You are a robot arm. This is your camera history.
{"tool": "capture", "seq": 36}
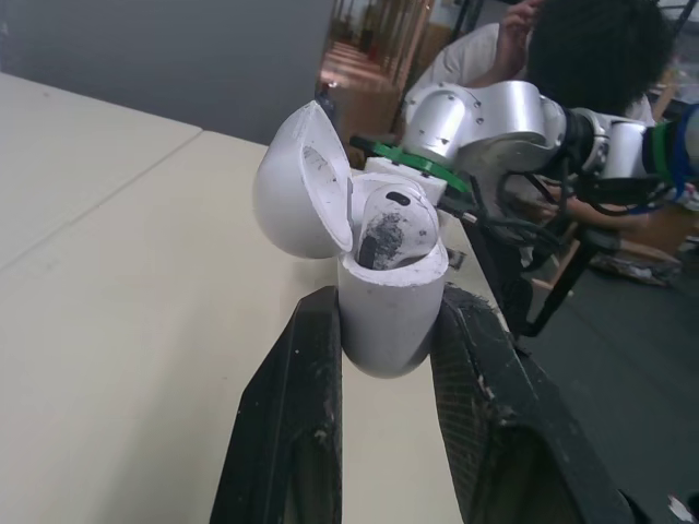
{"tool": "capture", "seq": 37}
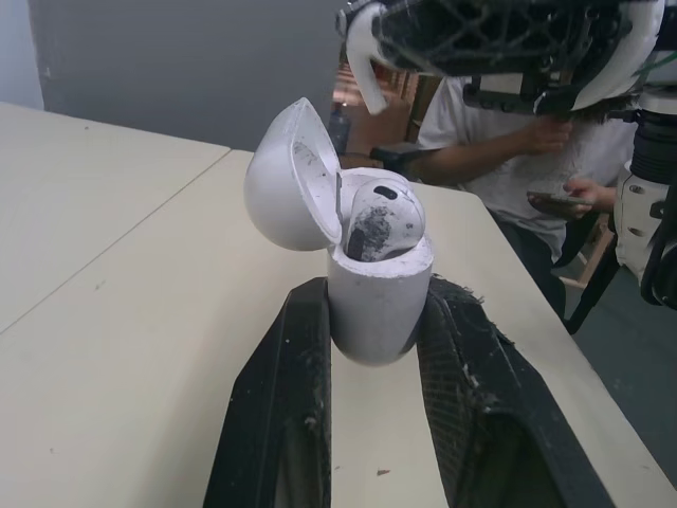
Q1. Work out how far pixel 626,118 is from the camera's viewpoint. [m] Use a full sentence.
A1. The picture puts pixel 626,118 at a depth of 0.247 meters.

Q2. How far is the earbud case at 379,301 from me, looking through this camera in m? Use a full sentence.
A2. The camera is separated from the earbud case at 379,301 by 0.075 meters.

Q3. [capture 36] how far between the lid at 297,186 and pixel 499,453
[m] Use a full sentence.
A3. The distance of the lid at 297,186 from pixel 499,453 is about 0.050 meters.

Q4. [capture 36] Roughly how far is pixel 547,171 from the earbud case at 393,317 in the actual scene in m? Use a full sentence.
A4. The 3D distance between pixel 547,171 and the earbud case at 393,317 comes to 0.361 meters.

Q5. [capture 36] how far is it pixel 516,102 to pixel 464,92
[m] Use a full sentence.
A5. distance from pixel 516,102 to pixel 464,92 is roughly 0.039 meters

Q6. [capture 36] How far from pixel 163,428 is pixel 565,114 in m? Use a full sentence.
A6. As the crow flies, pixel 565,114 to pixel 163,428 is 0.368 meters.

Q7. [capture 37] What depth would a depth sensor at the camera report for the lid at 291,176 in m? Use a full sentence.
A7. The lid at 291,176 appears at a camera distance of 0.068 meters.

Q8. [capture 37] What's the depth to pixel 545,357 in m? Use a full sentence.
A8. From the look of it, pixel 545,357 is 0.298 meters from the camera.

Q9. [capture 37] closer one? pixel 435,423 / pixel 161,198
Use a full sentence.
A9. In the depth comparison of pixel 435,423 and pixel 161,198, the closer one is pixel 435,423.

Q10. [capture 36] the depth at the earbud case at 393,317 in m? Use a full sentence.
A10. Looking through the camera, the earbud case at 393,317 is about 0.075 meters away.

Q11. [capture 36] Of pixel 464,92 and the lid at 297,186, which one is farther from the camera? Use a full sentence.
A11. Seen from the camera, of the lid at 297,186 and pixel 464,92 the further one is pixel 464,92.

